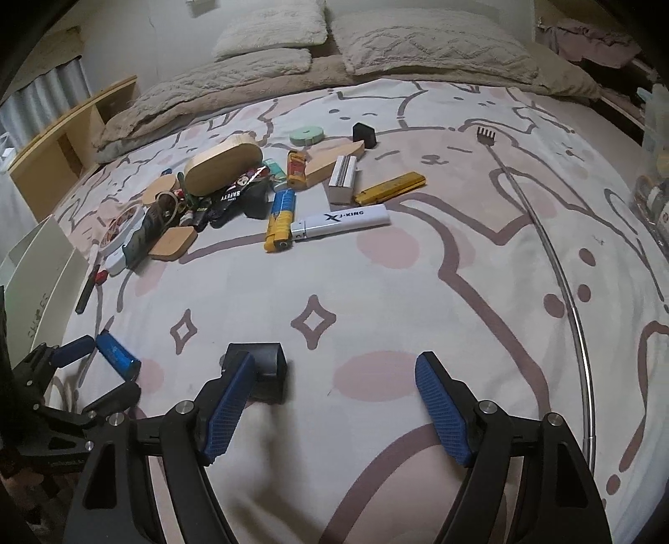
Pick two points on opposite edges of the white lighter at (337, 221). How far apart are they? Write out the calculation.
True size ≈ 7.7 cm
Opposite edges: (291, 231), (388, 212)
Size in the image = √((388 − 291)² + (231 − 212)²) = 99 px
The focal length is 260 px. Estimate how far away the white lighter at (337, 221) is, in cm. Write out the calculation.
Distance from the camera = focal length × true size / size in the image = 260 × 7.7 / 99 = 20.2 cm
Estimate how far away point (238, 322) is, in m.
0.163
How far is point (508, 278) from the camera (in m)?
0.149
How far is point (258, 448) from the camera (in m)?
0.113
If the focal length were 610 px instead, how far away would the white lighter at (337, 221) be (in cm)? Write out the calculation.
Distance from the camera = focal length × true size / size in the image = 610 × 7.7 / 99 = 47.4 cm
